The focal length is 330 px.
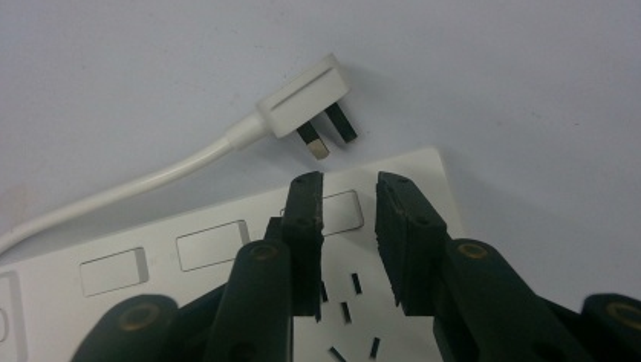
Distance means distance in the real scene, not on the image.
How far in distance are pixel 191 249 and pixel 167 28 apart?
11.4 cm

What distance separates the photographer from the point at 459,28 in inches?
5.67

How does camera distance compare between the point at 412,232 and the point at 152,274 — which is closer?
the point at 412,232

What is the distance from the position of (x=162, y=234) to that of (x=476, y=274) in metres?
0.116

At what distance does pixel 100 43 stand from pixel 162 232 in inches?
4.47

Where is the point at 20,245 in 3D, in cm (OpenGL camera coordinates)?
(-15.2, -3.3, -16.8)

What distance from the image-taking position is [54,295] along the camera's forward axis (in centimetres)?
13.8

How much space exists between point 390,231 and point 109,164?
0.491 ft

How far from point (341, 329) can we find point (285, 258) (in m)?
0.065

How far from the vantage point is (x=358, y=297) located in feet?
0.390

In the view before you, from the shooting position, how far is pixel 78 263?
0.137 meters

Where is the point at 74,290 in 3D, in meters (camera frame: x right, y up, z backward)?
(-0.102, -0.046, -0.136)

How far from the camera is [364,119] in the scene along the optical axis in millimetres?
147

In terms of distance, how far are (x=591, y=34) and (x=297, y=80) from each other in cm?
12.4

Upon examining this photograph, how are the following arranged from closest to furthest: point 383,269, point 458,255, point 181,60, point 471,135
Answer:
1. point 458,255
2. point 383,269
3. point 471,135
4. point 181,60

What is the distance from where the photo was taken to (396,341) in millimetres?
116

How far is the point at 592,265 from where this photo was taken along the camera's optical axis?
0.129 meters

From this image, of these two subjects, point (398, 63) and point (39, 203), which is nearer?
point (398, 63)

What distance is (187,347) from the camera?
0.060 m

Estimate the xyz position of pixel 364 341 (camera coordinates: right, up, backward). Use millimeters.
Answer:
(16, -57, -118)

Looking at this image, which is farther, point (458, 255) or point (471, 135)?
point (471, 135)

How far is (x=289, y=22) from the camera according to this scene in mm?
156

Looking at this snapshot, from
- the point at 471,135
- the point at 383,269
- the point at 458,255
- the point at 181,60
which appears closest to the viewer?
the point at 458,255
